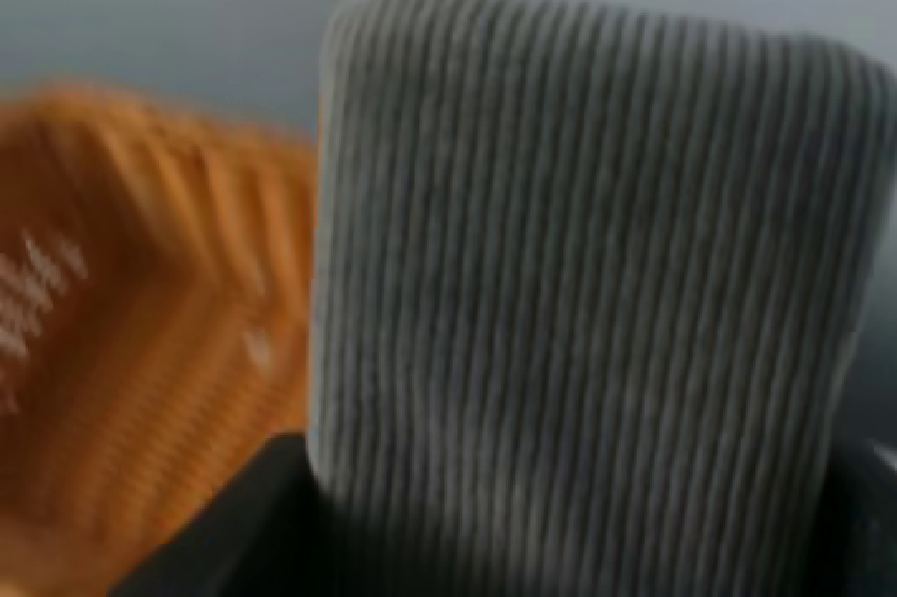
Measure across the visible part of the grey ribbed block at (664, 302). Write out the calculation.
Real span: about 4.8 cm
Endpoints: (316, 286), (859, 311)
Span in pixels = sqrt((859 - 316)^2 + (311 - 286)^2) = 544 px
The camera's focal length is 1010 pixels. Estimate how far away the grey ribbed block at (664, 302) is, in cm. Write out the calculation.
Distance from the camera = focal length * real span / span in pixels = 1010 * 4.8 / 544 = 8.9 cm
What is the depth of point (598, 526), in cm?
9.1
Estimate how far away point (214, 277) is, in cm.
48.8
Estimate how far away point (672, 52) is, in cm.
8.5
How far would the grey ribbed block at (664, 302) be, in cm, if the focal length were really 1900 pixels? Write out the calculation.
Distance from the camera = focal length * real span / span in pixels = 1900 * 4.8 / 544 = 16.8 cm
